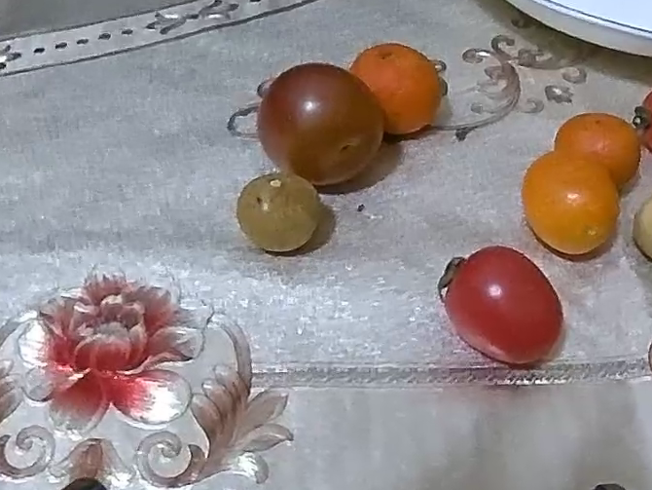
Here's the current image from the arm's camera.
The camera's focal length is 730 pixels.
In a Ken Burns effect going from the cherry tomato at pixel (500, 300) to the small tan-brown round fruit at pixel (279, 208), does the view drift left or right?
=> Left
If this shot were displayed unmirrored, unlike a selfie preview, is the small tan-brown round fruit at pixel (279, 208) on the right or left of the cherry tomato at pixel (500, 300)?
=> Left
